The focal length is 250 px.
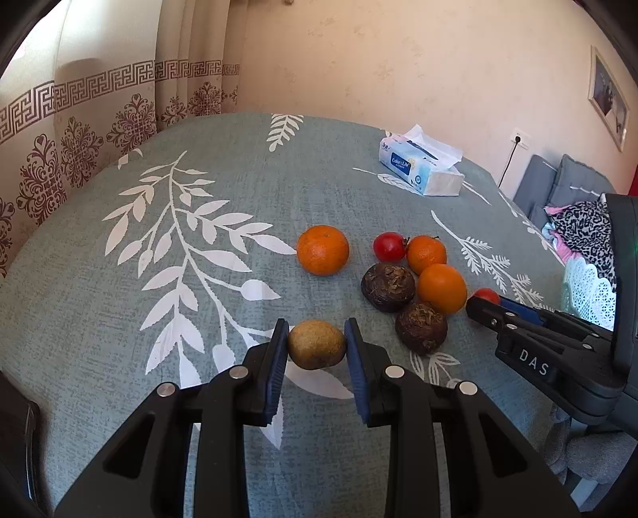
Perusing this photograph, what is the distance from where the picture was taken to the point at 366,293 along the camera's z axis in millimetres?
174

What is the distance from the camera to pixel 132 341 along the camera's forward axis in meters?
0.120

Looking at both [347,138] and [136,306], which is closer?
[136,306]

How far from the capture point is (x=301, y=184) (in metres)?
0.281

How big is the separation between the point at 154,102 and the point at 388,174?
50.2 centimetres

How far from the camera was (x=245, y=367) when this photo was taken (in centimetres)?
7.7

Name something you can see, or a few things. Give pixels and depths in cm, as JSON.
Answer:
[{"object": "counter", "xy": [199, 287], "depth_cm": 16.2}]

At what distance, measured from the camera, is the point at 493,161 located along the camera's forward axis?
104.7 centimetres

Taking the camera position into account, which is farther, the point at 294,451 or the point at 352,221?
the point at 352,221

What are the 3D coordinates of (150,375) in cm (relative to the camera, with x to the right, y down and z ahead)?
(-9.7, 6.6, 10.9)

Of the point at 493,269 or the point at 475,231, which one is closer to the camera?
the point at 493,269

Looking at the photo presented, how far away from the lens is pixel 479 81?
754mm

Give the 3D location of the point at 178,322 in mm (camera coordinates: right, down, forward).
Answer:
(-90, 39, 139)

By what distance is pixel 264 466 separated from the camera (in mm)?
89

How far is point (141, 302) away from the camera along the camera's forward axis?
0.465 ft

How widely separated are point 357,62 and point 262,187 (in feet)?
3.113

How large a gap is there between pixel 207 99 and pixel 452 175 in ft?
2.244

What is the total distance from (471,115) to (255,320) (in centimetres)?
135.8
